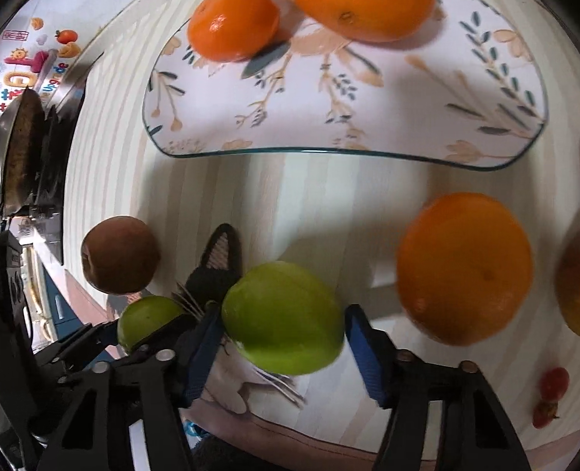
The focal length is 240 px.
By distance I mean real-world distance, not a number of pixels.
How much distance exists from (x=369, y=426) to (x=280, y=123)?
20.7cm

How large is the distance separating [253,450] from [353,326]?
0.195 m

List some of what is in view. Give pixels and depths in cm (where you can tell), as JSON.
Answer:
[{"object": "loose orange", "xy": [464, 269], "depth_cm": 6.3}, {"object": "reddish fruit", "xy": [577, 282]}, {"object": "pan", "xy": [13, 152]}]

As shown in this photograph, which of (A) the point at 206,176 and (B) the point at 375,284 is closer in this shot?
(B) the point at 375,284

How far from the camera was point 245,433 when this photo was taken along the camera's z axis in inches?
6.34

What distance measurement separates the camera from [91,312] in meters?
0.263

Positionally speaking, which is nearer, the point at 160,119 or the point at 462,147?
the point at 462,147

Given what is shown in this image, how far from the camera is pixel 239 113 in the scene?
13.6 cm

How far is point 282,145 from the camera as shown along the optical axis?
10.9cm

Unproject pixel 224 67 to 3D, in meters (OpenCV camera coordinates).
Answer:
(-0.048, -0.126, 0.140)

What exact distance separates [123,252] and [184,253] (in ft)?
0.158

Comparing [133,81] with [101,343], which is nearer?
[101,343]

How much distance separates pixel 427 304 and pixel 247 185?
118 mm

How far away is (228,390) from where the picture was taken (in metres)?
0.163

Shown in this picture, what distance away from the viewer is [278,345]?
9.2 centimetres

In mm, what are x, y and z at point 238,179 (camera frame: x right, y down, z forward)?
(-33, -36, 147)

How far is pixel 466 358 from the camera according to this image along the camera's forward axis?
98mm

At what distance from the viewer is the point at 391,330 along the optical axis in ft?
0.383
